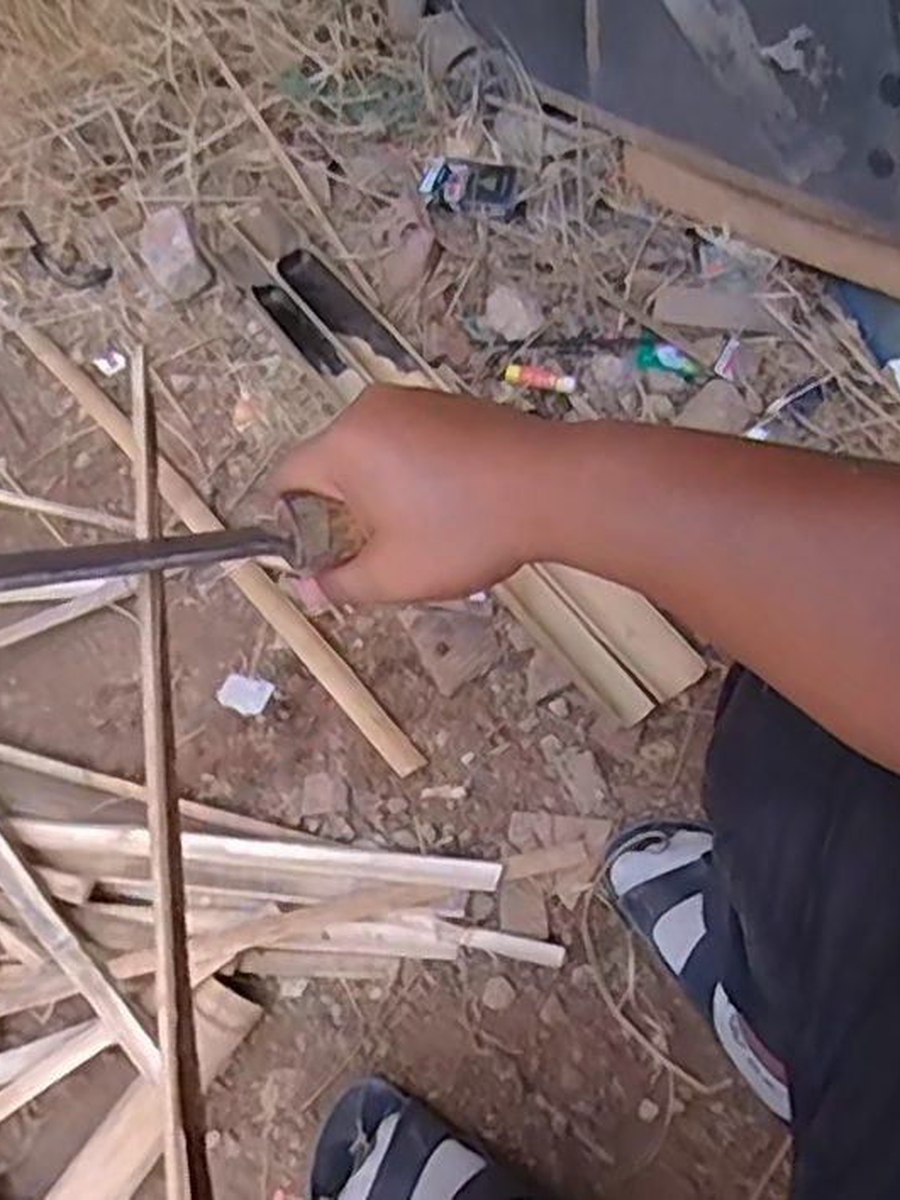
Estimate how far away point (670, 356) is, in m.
0.984
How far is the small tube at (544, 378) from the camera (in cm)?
102.0
